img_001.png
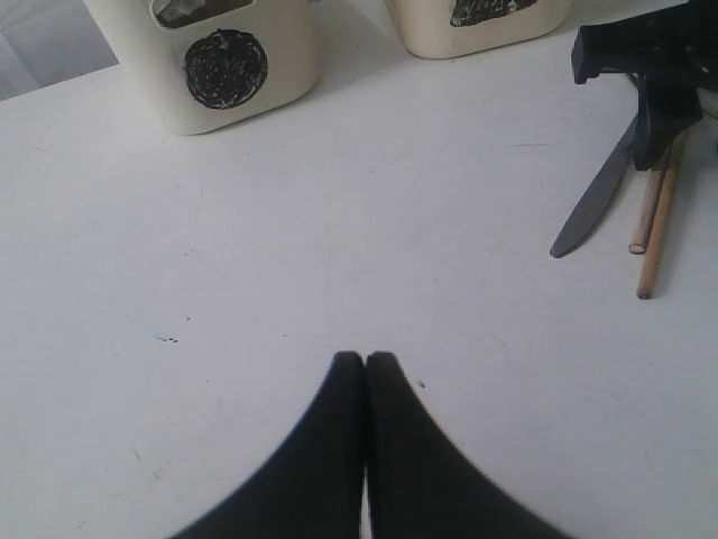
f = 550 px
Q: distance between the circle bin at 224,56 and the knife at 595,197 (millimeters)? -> The knife at 595,197 lies at a distance from the circle bin at 224,56 of about 295 millimetres.
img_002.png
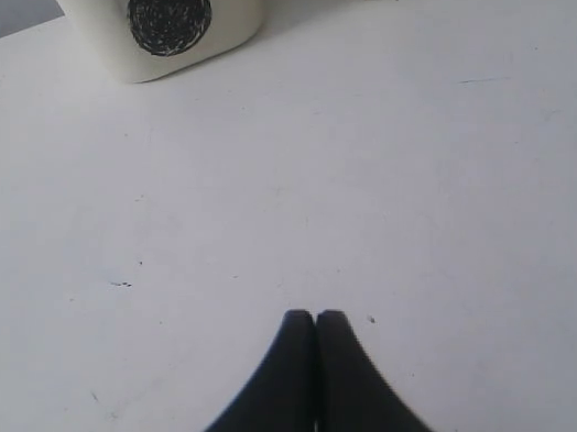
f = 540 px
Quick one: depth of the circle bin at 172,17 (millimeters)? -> The circle bin at 172,17 appears at a camera distance of 443 millimetres.
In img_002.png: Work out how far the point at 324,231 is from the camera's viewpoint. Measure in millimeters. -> Along the camera's viewing axis, the point at 324,231 is 312 millimetres out.
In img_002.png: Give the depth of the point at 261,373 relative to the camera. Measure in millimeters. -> In camera coordinates, the point at 261,373 has a depth of 90 millimetres.
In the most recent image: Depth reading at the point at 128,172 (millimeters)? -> The estimated depth of the point at 128,172 from the camera is 400 millimetres.
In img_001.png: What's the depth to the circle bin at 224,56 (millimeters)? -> The distance from the camera to the circle bin at 224,56 is 440 millimetres.
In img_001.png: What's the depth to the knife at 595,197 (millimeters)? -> Measured from the camera, the knife at 595,197 is 337 millimetres away.
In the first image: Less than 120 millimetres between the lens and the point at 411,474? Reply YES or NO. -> YES.
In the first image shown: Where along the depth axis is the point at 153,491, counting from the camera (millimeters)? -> The point at 153,491 is at a depth of 254 millimetres.
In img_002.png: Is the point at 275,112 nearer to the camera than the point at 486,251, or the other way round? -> Comparing the point at 486,251 and the point at 275,112, the smaller distance from the camera belongs to the point at 486,251.
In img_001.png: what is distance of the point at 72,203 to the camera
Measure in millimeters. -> Looking through the camera, the point at 72,203 is about 447 millimetres away.
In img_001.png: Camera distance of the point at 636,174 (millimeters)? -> The camera is separated from the point at 636,174 by 347 millimetres.
